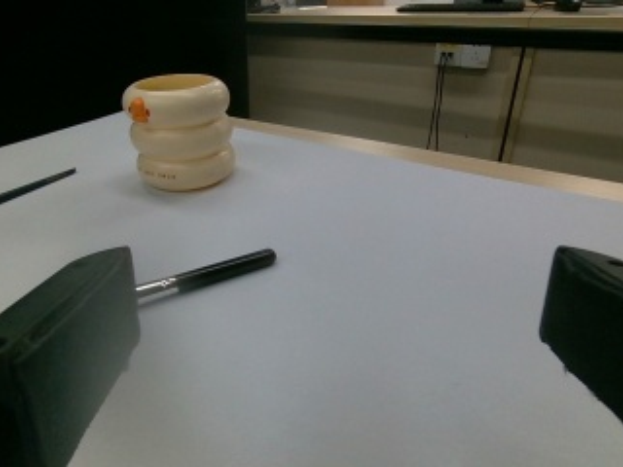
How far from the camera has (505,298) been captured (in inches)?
10.84

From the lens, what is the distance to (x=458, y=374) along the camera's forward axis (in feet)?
0.733

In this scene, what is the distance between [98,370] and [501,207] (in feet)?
1.233

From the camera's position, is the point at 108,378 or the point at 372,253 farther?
the point at 372,253

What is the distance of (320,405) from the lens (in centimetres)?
20.8

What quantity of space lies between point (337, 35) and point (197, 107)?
962mm

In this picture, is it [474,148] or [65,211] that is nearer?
[65,211]

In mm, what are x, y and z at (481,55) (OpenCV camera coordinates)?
(532, -557, 1327)

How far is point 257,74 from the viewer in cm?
175.0

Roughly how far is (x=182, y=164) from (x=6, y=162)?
0.269m

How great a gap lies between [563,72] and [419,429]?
1410 millimetres

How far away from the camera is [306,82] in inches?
65.39

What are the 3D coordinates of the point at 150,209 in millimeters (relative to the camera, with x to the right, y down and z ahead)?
(-151, -23, 391)

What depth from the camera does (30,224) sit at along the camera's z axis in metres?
0.370

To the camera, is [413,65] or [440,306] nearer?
[440,306]

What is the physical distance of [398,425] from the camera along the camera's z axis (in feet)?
0.652

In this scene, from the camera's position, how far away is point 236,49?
1.425 m

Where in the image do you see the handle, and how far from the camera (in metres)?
(215, 269), 0.292 metres
